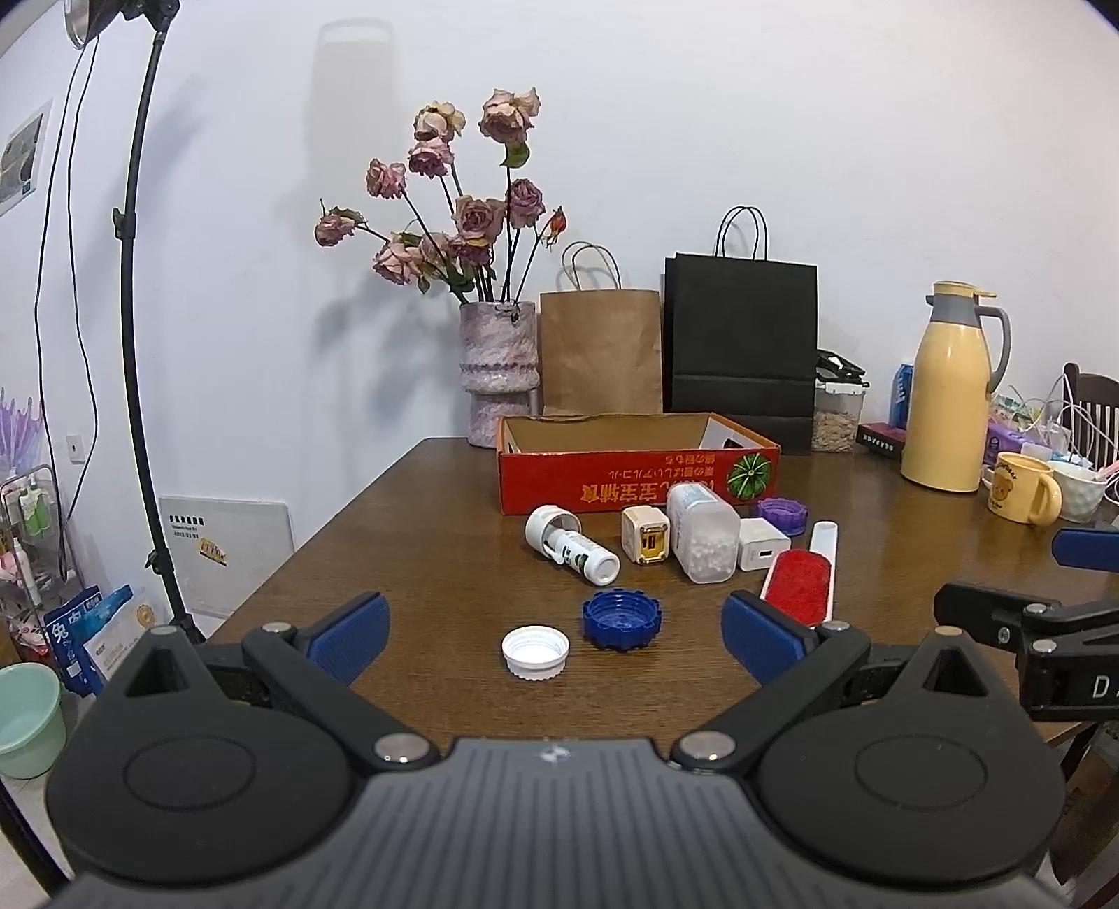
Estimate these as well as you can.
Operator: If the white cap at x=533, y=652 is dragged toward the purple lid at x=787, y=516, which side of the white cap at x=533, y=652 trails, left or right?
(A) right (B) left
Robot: B
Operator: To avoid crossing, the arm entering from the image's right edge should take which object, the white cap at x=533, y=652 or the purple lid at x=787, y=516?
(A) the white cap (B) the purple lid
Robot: B
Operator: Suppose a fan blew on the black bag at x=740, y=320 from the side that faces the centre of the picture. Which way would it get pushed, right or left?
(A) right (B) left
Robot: A
